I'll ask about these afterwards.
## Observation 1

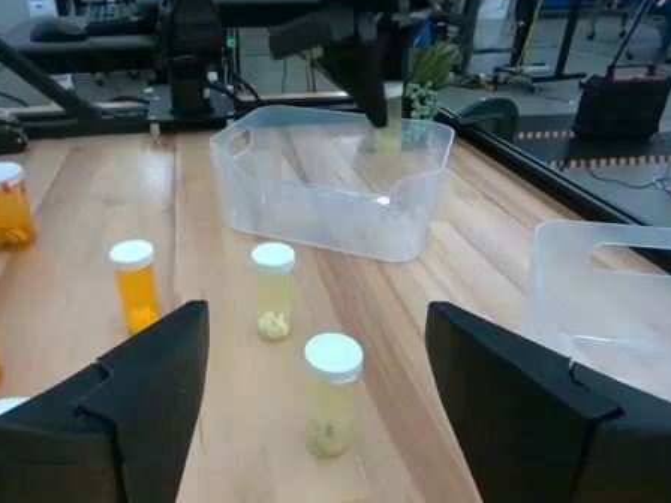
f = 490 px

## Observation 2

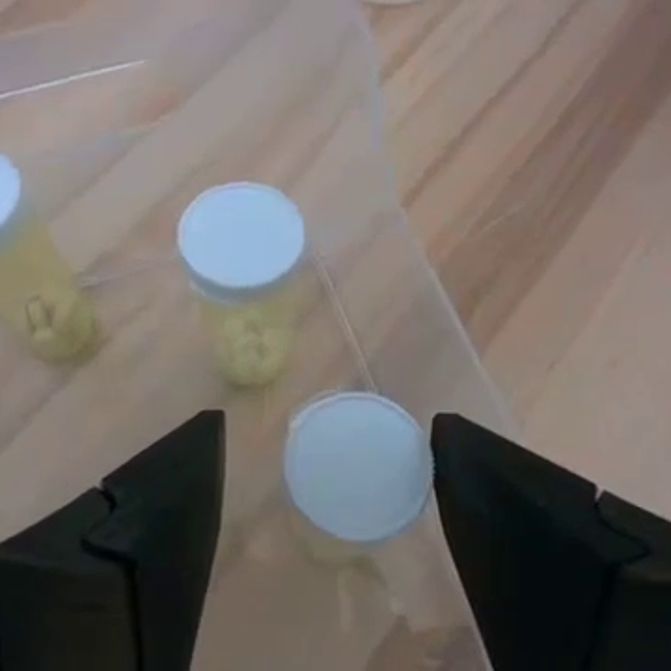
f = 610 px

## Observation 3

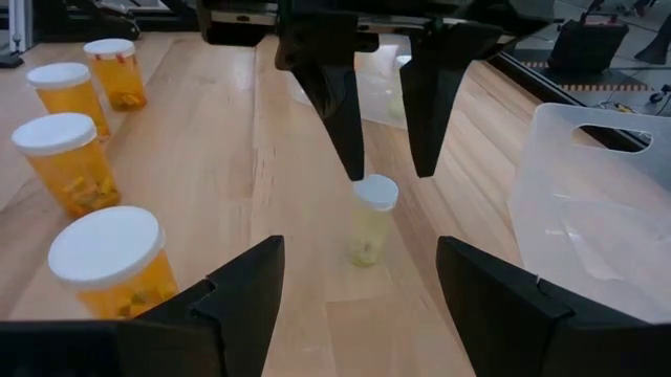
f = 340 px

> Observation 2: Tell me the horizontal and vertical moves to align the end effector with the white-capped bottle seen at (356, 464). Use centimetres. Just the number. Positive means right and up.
(+0.4, -0.4)
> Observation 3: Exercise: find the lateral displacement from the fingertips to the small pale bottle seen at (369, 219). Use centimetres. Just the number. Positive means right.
+1.3
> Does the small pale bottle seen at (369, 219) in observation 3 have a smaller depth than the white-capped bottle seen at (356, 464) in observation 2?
Nope
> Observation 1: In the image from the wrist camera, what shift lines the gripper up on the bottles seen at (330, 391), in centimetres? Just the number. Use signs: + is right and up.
(+1.5, -9.2)
